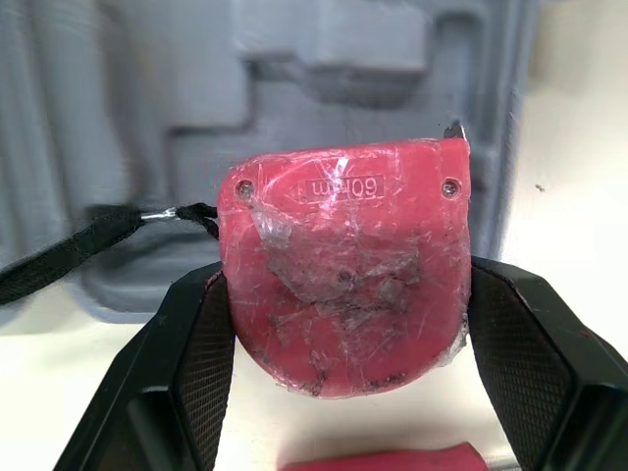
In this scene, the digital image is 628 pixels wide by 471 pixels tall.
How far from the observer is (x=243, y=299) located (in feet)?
0.279

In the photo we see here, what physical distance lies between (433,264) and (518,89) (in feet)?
0.174

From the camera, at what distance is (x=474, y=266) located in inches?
3.63

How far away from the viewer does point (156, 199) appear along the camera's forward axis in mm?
103

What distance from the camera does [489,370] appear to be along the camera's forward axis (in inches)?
3.37

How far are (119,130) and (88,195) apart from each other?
1.8 centimetres

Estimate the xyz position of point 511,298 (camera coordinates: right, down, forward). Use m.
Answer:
(0.038, 0.012, 0.074)

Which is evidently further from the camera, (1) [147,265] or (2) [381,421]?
(2) [381,421]

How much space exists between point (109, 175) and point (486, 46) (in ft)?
0.336

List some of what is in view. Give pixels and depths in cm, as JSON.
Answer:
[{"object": "tape measure", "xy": [343, 285], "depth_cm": 8.4}]

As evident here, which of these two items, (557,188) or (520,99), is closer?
(520,99)

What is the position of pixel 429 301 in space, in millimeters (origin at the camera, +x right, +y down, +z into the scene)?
(25, 14, 84)

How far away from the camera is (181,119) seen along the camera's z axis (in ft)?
0.327

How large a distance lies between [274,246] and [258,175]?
0.052ft

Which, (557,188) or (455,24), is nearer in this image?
(455,24)

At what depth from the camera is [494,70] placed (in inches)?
3.93

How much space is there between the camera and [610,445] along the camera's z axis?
0.057 m

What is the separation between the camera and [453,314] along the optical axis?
85 millimetres
